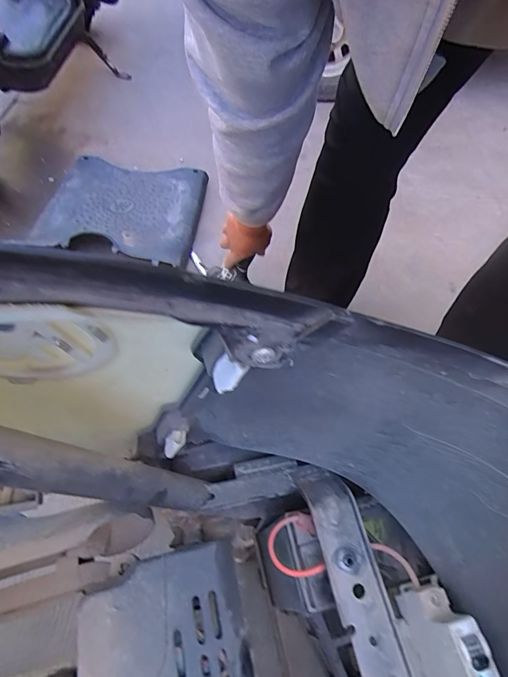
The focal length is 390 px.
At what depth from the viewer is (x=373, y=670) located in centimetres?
26.5

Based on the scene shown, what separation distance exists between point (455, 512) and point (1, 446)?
26.3 cm

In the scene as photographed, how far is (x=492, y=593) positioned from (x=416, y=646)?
0.068 metres

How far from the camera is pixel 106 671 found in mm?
257

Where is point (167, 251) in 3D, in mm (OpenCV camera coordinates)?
(-202, -203, 906)

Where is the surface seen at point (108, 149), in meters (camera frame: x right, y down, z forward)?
(-0.442, -0.573, 1.181)

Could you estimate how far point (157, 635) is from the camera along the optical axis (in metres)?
0.270

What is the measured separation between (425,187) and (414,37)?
43.48 inches

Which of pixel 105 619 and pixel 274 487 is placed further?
pixel 274 487

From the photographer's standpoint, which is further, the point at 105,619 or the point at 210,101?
the point at 210,101

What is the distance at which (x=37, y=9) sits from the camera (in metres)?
1.192

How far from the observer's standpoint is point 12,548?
327 mm

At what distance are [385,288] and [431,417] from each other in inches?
30.85

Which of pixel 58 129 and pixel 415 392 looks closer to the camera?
pixel 415 392

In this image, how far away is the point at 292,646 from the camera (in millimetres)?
422

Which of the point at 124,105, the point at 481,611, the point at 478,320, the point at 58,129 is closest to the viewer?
the point at 481,611

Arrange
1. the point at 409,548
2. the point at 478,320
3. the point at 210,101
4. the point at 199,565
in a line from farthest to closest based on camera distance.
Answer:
the point at 478,320 > the point at 210,101 > the point at 409,548 > the point at 199,565

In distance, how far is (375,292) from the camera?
0.930 metres

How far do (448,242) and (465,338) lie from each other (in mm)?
590

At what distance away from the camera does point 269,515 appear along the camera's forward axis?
16.95 inches

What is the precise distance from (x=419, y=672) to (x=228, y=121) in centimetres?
46.4

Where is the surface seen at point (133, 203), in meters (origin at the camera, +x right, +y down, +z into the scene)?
(-0.316, -0.355, 1.019)

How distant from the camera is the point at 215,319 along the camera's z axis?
0.382ft
